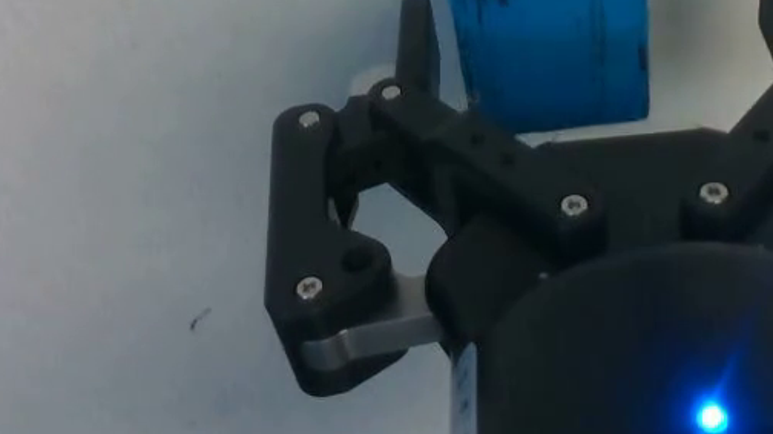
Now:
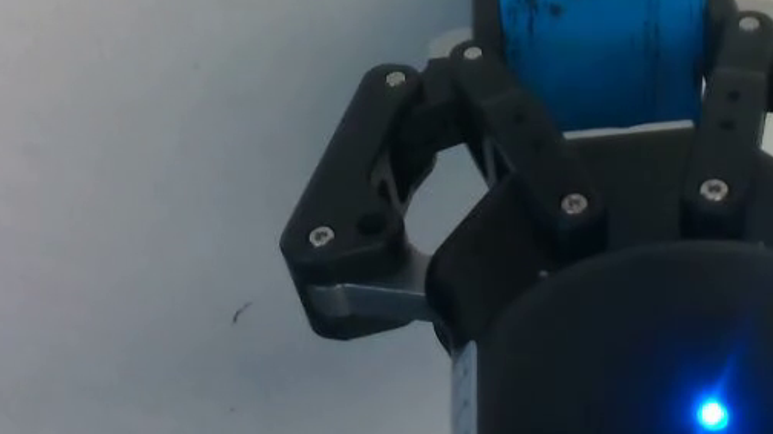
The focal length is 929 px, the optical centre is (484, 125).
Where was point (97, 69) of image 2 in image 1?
[18, 49]
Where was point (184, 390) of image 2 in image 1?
[142, 401]
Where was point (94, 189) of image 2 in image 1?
[24, 185]
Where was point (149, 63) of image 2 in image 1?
[79, 42]
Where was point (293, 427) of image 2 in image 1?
out of view
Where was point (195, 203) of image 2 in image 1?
[142, 200]
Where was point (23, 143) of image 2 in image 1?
out of view
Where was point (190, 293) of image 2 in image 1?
[143, 299]
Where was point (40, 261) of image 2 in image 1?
out of view
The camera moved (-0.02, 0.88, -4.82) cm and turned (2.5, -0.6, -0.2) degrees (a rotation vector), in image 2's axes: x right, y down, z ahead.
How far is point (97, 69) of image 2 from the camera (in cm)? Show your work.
Match in image 1: (18, 49)
Lens distortion: small
Without the rotation = (18, 49) rotated by (-2.5, 0.6, 0.2) degrees = (32, 88)
Shift in x = 32 - 97 = -65 px
Pixels from centre = 32 - 484 = -452 px
Depth = (focal length * move right - pixels from centre * move ahead) / shift = (929 * (-0.02) - (-452) * (-4.82)) / (-65) = (-18.58 - 2178.64) / (-65) = -2197.22 / (-65) = 33.8 cm
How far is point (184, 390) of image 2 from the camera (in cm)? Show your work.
Match in image 1: (142, 401)
Lens distortion: small
Without the rotation = (142, 401) rotated by (-2.5, 0.6, 0.2) degrees = (147, 443)
Shift in y = 443 - 390 = 53 px
Pixels from centre = 443 - 125 = 318 px
Depth = (focal length * move down - pixels from centre * move ahead) / shift = (929 * 0.88 - 318 * (-4.82)) / 53 = (817.52 - (-1532.76)) / 53 = 2350.28 / 53 = 44.3 cm
